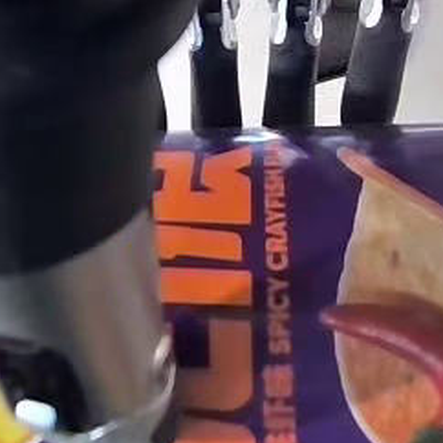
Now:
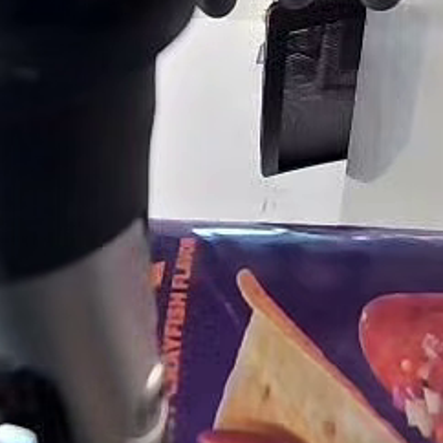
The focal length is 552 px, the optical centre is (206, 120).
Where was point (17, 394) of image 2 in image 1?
on the gripper
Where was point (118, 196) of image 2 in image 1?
on the gripper
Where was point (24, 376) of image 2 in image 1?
on the gripper
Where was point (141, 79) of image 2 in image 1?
on the gripper
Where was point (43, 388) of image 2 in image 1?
on the gripper
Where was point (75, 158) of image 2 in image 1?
on the gripper
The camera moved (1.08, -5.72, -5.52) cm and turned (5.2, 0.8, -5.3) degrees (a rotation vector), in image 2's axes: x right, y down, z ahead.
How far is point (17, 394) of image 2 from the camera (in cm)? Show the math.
In image 1: it moves with the camera, so can't triangulate
Estimated depth ≈ 7.3 cm
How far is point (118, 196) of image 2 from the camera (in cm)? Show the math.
In image 1: it moves with the camera, so can't triangulate
Estimated depth ≈ 6.6 cm
